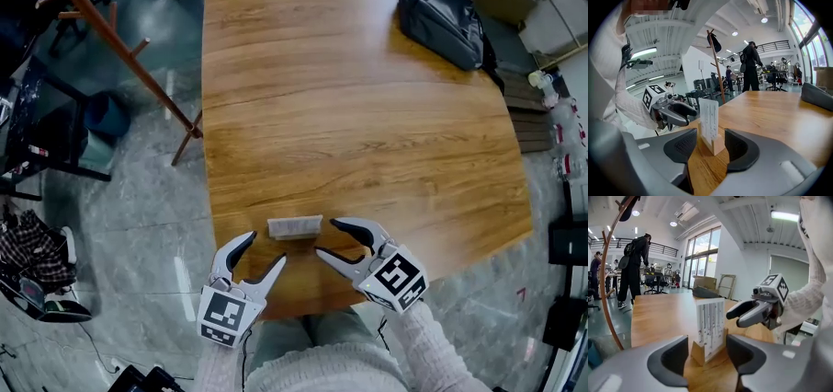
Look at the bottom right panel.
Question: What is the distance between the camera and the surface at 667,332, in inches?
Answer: The surface at 667,332 sits about 7.4 in away.

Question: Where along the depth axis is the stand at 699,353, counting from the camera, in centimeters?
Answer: About 11.4 cm.

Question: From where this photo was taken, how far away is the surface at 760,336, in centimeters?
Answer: It's roughly 25.2 cm from the lens.

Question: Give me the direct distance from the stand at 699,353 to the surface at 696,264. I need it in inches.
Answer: About 198.1 in apart.

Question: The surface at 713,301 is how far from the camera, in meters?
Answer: About 0.134 m from the camera.

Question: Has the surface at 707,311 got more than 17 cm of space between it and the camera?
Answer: No

